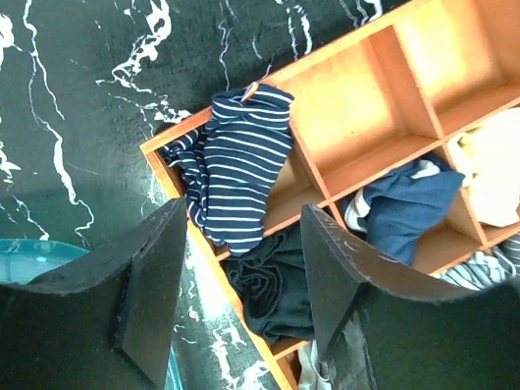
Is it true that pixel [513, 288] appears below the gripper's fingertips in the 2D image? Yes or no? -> Yes.
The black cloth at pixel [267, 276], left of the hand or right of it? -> Right!
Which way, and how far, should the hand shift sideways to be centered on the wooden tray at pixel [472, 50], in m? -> 0.167 meters right to line up with the wooden tray at pixel [472, 50].
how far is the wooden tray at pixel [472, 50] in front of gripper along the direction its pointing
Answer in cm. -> 16.5 centimeters.
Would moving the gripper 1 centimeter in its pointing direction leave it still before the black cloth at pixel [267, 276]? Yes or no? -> yes
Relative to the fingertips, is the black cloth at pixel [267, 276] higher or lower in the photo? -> In the photo, the black cloth at pixel [267, 276] appears lower than the fingertips.
